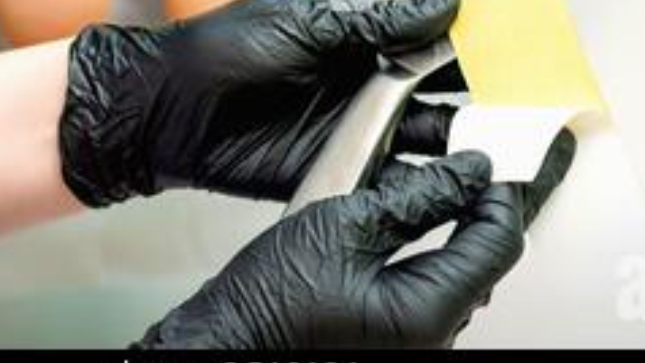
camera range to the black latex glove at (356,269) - 84cm.
